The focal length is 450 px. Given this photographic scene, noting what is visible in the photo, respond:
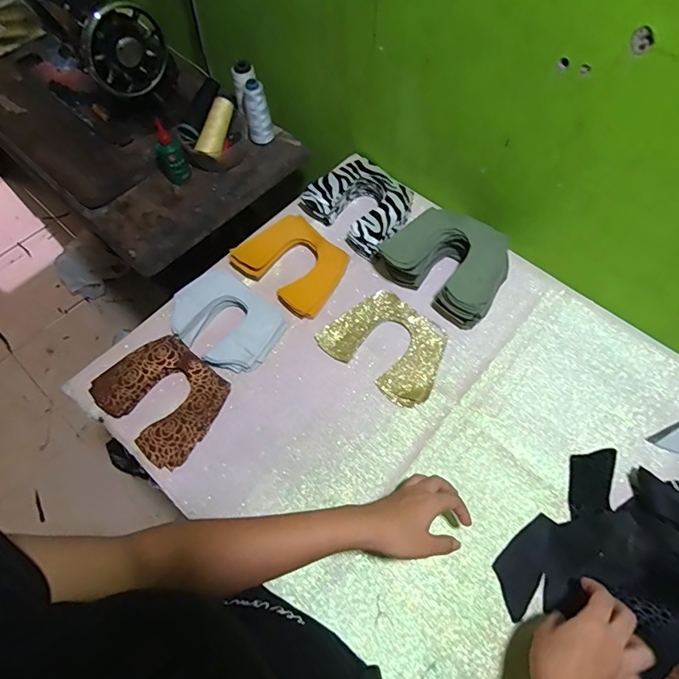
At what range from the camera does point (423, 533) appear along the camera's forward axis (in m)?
0.45

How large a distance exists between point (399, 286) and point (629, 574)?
1.500 ft

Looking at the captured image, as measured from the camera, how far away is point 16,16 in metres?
1.02

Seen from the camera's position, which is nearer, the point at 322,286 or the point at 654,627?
the point at 654,627

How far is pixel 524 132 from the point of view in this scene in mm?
572

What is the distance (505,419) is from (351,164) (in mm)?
472

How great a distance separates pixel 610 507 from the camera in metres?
0.55

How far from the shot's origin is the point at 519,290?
2.268 ft

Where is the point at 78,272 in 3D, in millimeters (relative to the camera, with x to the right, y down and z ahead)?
(-910, -234, 1570)

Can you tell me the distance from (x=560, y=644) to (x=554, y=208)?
1.679 ft

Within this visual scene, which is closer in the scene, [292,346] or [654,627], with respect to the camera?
[654,627]

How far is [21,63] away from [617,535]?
141.0cm

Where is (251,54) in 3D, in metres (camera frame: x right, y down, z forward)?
(-0.172, -0.557, 0.864)

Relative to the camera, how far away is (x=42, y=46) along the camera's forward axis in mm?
1005

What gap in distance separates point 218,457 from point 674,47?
2.181ft

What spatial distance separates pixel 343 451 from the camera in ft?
1.95

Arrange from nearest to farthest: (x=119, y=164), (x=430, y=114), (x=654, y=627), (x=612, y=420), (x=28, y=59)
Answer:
(x=654, y=627) → (x=612, y=420) → (x=430, y=114) → (x=119, y=164) → (x=28, y=59)

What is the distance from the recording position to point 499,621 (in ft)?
1.65

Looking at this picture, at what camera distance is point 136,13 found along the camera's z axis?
28.00 inches

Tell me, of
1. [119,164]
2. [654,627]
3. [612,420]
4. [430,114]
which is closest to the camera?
[654,627]

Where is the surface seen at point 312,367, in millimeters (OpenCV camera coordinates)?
(-38, 40, 645)

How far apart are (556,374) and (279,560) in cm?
45.6

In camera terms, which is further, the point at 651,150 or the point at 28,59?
the point at 28,59
